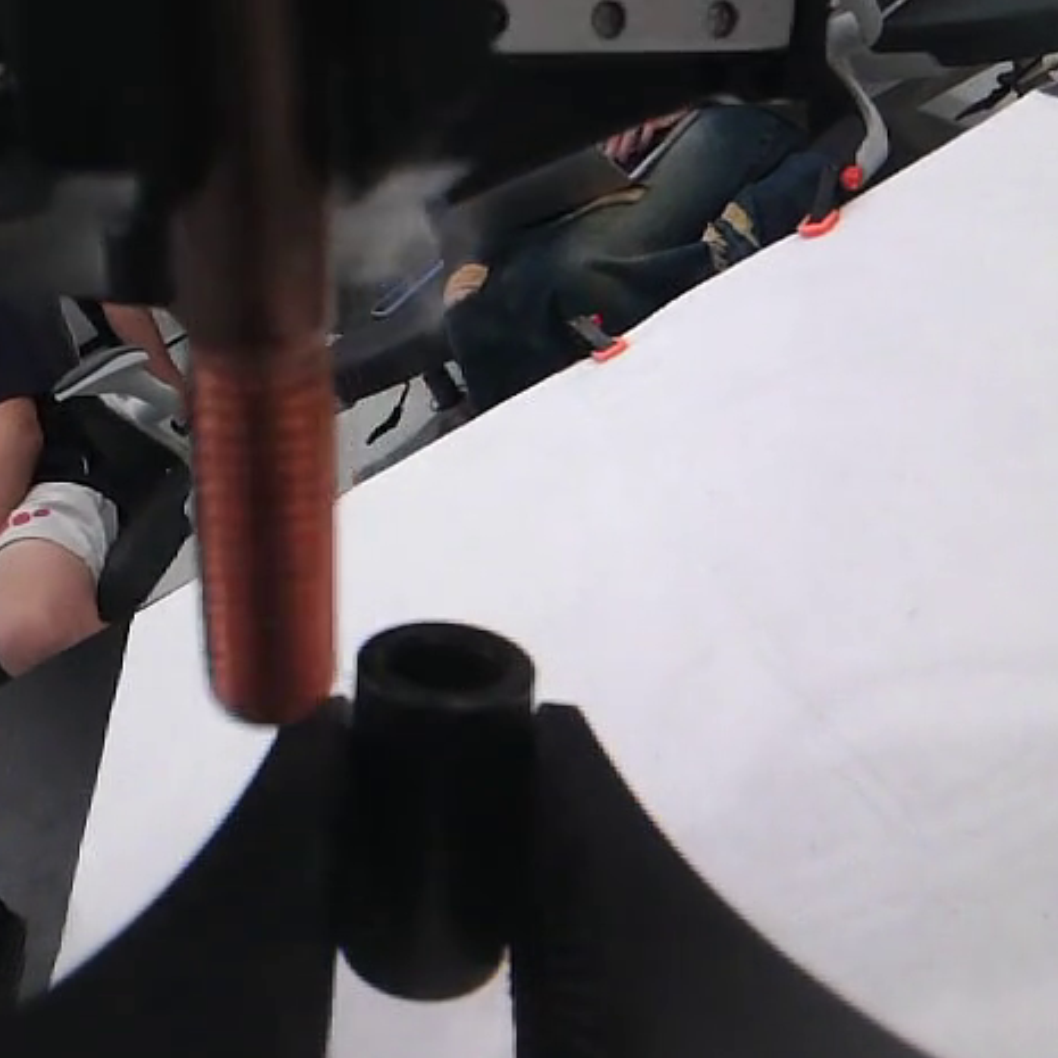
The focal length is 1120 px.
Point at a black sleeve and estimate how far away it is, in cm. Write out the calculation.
Position in the image: (431, 802)
Edge pixels: (408, 997), (464, 623)
Size in the image = sqrt((464 - 408)^2 + (997 - 623)^2) = 378 px
Real size: about 3.8 cm
Depth = focal length * real size / size in the image = 1120 * 3.8 / 378 = 11.3 cm
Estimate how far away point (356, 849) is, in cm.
11.3
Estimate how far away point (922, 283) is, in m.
0.52
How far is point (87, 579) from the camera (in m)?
1.47
